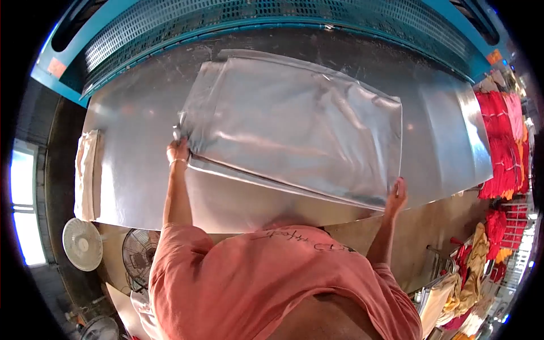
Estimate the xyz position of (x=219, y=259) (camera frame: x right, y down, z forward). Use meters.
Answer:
(-0.076, 0.110, 0.194)

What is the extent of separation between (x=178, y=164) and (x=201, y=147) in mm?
107

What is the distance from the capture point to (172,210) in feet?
1.097

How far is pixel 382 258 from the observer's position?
36.4cm

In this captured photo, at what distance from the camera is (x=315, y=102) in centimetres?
52.7

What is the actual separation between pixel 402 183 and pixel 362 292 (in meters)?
0.402

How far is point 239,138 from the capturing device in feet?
1.683

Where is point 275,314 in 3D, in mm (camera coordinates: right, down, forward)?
(-5, 148, 139)

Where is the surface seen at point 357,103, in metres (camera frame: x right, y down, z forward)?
(0.269, -0.241, 0.528)

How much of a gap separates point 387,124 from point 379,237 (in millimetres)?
396

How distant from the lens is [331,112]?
526 millimetres

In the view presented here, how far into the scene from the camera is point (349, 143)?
520 mm

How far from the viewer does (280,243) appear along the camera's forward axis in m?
0.255

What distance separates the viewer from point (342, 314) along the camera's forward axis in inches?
5.79

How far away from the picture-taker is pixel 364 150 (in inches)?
20.62

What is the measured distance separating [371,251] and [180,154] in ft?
2.014
